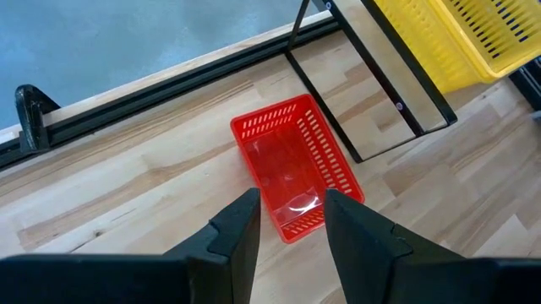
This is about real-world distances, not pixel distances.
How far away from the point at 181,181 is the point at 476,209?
1.471ft

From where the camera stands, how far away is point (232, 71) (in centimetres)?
38.8

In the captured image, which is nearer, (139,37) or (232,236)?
(232,236)

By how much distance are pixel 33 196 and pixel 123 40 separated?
1220 mm

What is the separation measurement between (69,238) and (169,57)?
3.918 feet

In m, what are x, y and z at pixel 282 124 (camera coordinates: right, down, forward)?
(0.014, -0.042, 0.384)

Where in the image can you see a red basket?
(292, 169)

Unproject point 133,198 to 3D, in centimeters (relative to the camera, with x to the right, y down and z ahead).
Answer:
(-16.4, 5.1, 32.2)

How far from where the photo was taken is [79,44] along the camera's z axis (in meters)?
1.217

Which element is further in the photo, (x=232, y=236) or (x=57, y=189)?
(x=57, y=189)

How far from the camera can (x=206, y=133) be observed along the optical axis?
1.192 feet

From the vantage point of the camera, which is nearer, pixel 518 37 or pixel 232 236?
pixel 232 236

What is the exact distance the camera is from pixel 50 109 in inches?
12.94

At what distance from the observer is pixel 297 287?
1.102 feet

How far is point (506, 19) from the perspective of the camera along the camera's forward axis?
0.922 ft

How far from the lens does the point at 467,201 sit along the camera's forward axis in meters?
0.430

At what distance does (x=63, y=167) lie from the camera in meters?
0.313

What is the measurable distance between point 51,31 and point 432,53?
1.547 metres
